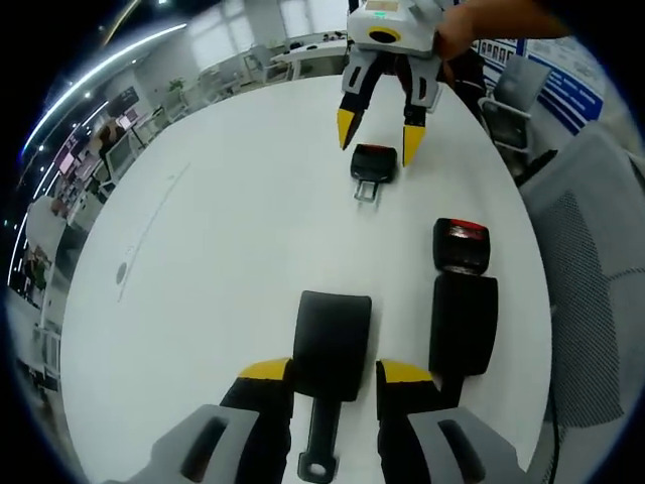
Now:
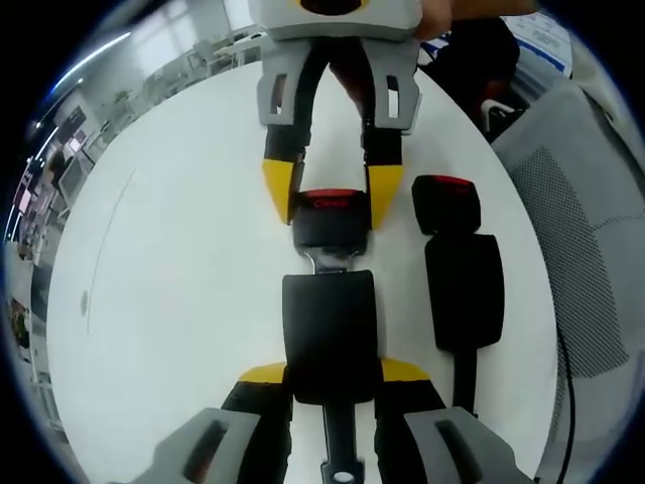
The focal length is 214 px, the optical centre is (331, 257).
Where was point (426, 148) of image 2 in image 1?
[457, 190]
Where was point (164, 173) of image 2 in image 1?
[218, 172]
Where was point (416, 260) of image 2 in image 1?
[424, 291]
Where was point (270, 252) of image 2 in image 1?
[306, 262]
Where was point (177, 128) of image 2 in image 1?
[234, 131]
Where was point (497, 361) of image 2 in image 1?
[482, 393]
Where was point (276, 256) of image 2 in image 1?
[310, 267]
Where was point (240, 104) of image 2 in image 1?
[295, 120]
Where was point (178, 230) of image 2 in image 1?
[227, 227]
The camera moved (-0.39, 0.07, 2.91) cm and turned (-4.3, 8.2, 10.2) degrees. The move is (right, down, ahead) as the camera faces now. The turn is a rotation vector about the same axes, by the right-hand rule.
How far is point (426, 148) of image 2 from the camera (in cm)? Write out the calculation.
Match in image 1: (457, 190)
Lens distortion: too large to triangulate
Depth by eye ≈ 19.3 cm
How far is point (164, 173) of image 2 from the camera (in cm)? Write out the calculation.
Match in image 1: (218, 172)
Lens distortion: too large to triangulate
Depth by eye ≈ 20.9 cm
